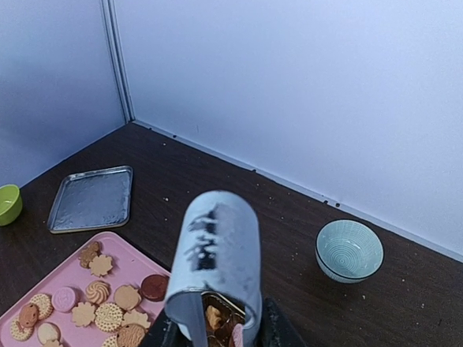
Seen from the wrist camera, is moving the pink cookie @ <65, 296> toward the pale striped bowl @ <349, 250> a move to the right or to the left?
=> right
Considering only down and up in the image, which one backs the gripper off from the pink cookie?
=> up
